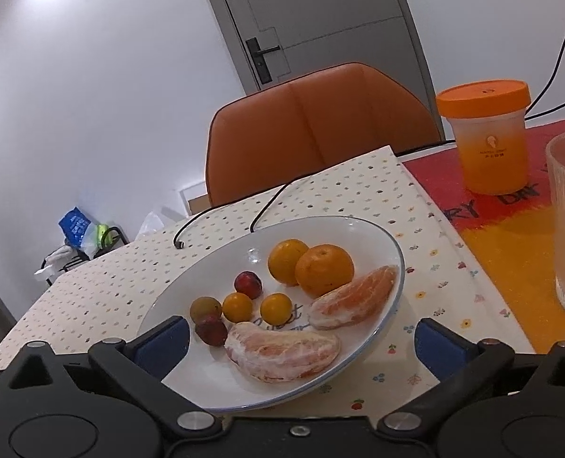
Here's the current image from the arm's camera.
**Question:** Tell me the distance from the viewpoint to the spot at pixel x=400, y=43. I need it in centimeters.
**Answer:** ~146.7 centimeters

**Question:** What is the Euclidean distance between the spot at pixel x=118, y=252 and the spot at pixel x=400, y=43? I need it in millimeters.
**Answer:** ~1538 millimeters

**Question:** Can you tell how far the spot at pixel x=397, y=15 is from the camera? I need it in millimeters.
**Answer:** ~1406 millimeters

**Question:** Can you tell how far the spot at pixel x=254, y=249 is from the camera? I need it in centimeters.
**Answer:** ~33.2 centimeters

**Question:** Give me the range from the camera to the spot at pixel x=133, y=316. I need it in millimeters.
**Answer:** ~365 millimeters

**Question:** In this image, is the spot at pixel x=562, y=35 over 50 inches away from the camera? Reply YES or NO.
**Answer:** NO

